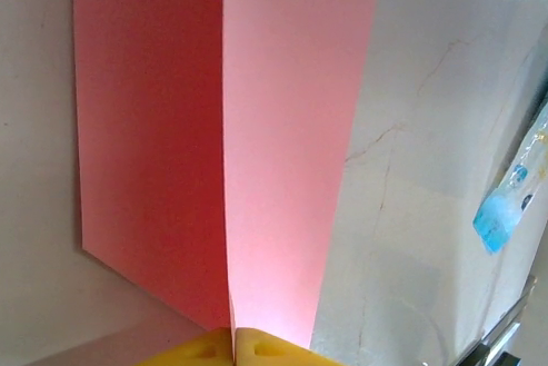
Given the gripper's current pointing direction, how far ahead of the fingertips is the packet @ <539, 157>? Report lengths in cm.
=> 22.7 centimeters
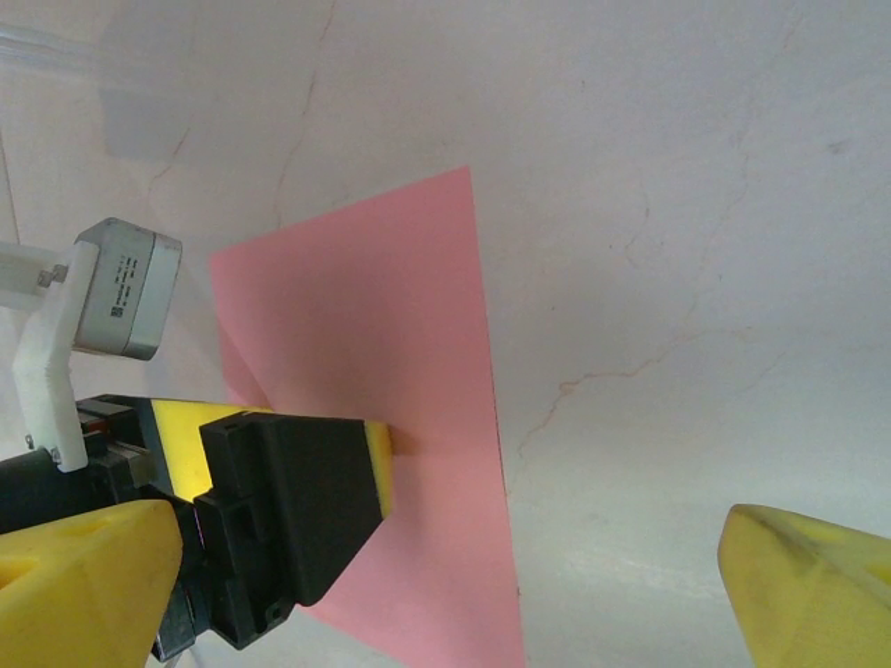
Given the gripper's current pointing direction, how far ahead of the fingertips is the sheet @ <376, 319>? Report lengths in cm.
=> 12.9 centimeters
